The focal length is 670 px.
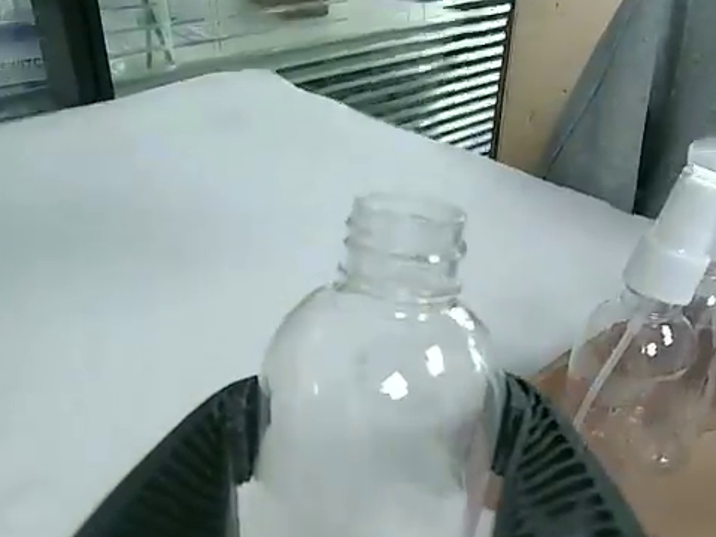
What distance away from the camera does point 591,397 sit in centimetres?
24.1

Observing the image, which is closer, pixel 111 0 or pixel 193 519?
pixel 193 519

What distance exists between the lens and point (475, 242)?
1.621ft

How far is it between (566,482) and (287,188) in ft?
1.568

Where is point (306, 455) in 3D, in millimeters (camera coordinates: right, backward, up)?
(-9, -118, -33)

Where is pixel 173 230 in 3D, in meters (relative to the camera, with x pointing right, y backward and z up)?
(-0.132, -0.492, 0.027)

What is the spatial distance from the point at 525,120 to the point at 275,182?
842mm

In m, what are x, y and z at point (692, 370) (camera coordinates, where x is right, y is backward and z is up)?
(0.129, -0.253, -0.039)

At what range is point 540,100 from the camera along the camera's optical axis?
4.081ft

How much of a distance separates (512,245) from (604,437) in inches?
9.99

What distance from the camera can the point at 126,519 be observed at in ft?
0.295

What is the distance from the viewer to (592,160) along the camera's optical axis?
22.05 inches

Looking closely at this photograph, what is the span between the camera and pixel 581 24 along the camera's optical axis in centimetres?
112.5

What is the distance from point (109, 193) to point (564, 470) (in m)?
0.500

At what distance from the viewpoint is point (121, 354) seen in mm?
371

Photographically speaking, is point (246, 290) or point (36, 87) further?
point (36, 87)

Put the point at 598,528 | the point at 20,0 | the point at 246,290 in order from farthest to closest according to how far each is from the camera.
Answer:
the point at 20,0
the point at 246,290
the point at 598,528

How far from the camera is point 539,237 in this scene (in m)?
0.503

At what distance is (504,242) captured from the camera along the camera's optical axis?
1.628ft

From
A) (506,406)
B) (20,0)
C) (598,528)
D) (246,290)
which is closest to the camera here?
(598,528)

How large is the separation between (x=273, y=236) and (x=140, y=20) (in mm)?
407

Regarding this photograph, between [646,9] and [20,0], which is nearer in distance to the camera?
[646,9]

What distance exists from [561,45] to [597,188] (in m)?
0.701
